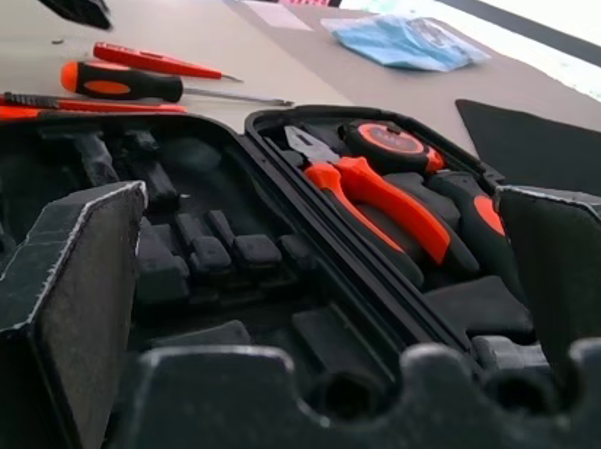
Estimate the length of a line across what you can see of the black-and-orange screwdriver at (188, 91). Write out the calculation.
Physical size ≈ 18.3 cm
Opposite edges: (61, 75), (292, 104)
Apparent size = √((292 - 61)² + (104 - 75)²) = 233 px
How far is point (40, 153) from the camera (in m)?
0.302
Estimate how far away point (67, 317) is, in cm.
6.5
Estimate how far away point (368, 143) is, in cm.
36.5
